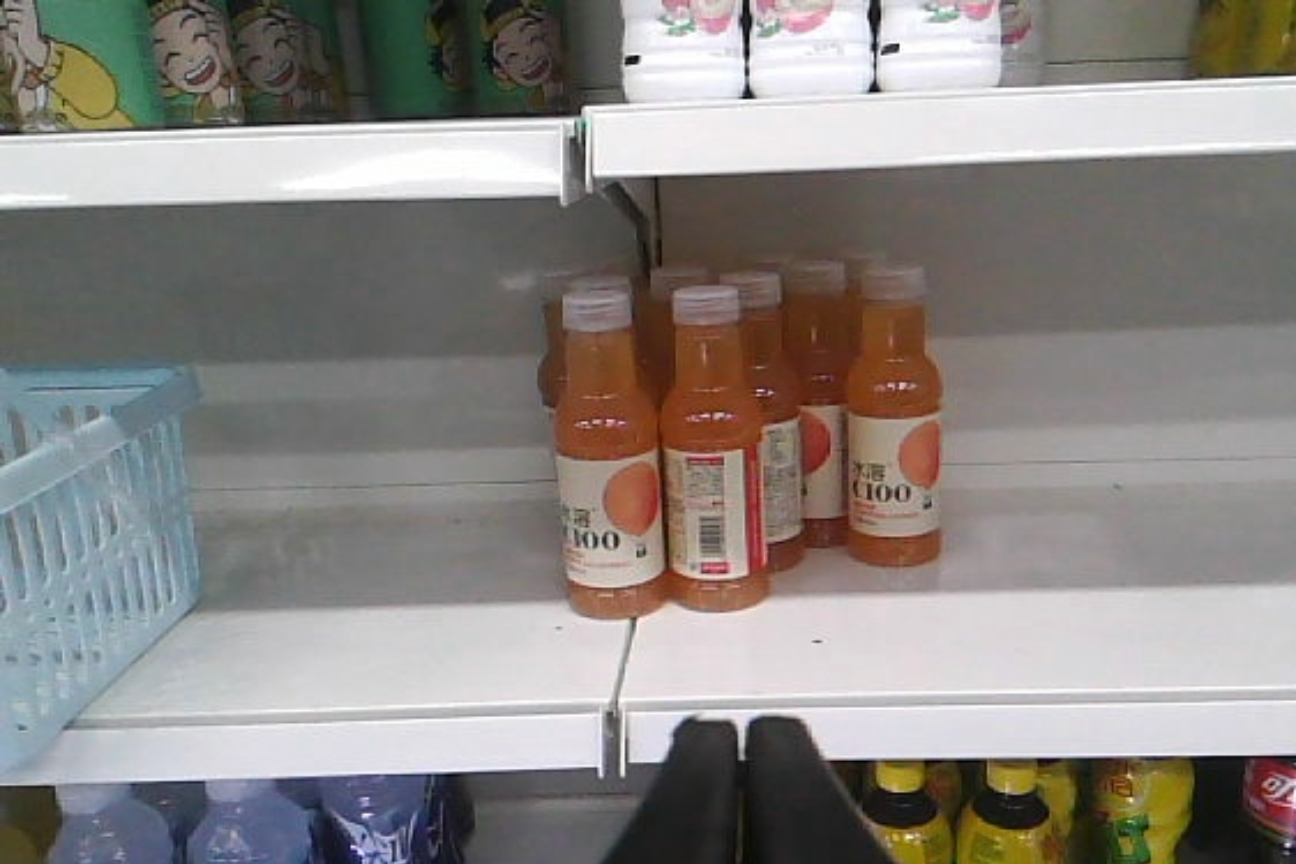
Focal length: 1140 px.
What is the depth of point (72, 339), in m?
0.889
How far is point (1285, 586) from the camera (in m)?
0.716
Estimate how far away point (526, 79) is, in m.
0.749
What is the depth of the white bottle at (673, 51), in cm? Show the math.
True span: about 5.9 cm
Edges: (623, 51), (741, 51)
Span in pixels = 741 - 623 = 118 px
Distance = focal length * true span / span in pixels = 1140 * 5.9 / 118 = 57.0 cm
